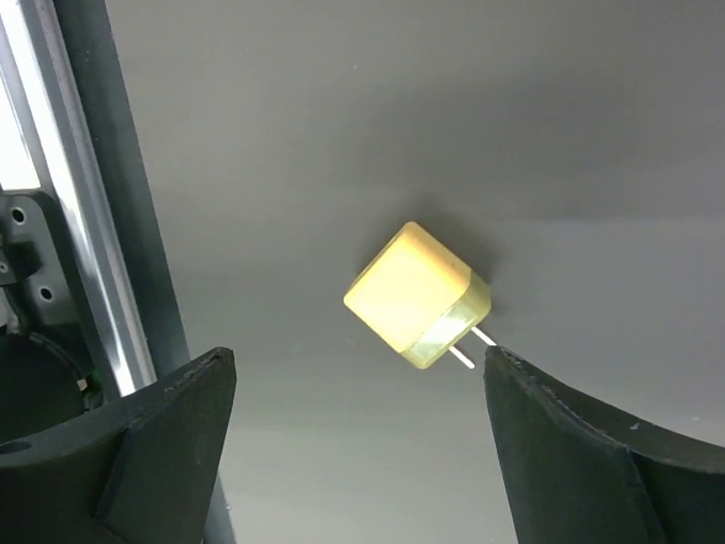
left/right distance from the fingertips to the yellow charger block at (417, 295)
From here, 0.023 m to the right.
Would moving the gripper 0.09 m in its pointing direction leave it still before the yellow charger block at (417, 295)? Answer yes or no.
no
